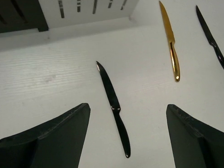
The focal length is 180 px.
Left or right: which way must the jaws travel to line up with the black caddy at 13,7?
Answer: left
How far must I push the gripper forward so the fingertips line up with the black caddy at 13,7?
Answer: 7 inches
